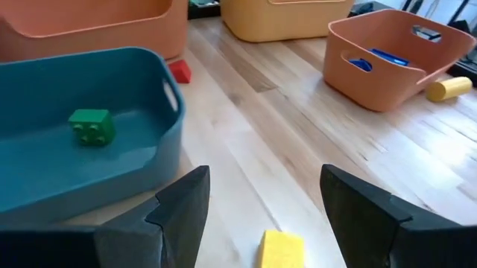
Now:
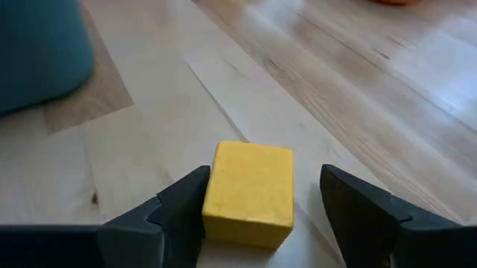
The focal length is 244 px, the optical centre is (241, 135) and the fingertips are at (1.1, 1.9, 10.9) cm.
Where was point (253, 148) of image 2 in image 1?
[283, 235]
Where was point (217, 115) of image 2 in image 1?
[256, 202]
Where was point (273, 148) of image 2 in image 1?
[293, 236]
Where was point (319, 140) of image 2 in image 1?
[318, 225]
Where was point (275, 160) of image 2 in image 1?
[294, 243]
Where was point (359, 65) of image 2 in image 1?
[347, 165]
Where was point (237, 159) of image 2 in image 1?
[275, 242]
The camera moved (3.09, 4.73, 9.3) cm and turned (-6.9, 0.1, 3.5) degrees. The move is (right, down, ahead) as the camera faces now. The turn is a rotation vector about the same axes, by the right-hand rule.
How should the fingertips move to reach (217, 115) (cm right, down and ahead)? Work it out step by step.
In image 1: (256, 202)
Lens distortion: small
With the camera's turn undone = (256, 202) rotated by (6.9, -0.1, -3.5) degrees = (258, 170)
Shift in y = 170 - 115 = 55 px
Pixels from centre = 170 - 135 = 35 px
Depth = (focal length * move down - pixels from centre * move ahead) / shift = (244 * 4.73 - 35 * 9.3) / 55 = (1154.12 - 325.5) / 55 = 828.62 / 55 = 15.1 cm
Right of the camera = (x - centre x) * depth / focal length = (217 - 241) * 15.1 / 244 = -1.5 cm
Down from the camera = (y - centre y) * depth / focal length = (115 - 135) * 15.1 / 244 = -1.2 cm
From the fingertips = (right, down, depth) - fingertips = (-1.5, -1.2, 15.1) - (1.1, 1.9, 10.9) = (-2.6, -3.1, 4.2) cm
Between the fingers? no
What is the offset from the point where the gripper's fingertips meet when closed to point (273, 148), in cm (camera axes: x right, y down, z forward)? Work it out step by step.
In image 1: (293, 236)
Lens distortion: small
With the camera's turn undone = (293, 236) rotated by (6.9, -0.1, -3.5) degrees = (295, 200)
Shift in y = 200 - 148 = 52 px
Pixels from centre = 200 - 135 = 65 px
Depth = (focal length * move down - pixels from centre * move ahead) / shift = (244 * 4.73 - 65 * 9.3) / 52 = (1154.12 - 604.5) / 52 = 549.62 / 52 = 10.6 cm
Right of the camera = (x - centre x) * depth / focal length = (273 - 241) * 10.6 / 244 = 1.4 cm
Down from the camera = (y - centre y) * depth / focal length = (148 - 135) * 10.6 / 244 = 0.6 cm
From the fingertips = (right, down, depth) - fingertips = (1.4, 0.6, 10.6) - (1.1, 1.9, 10.9) = (0.3, -1.3, -0.3) cm
Between the fingers? maybe
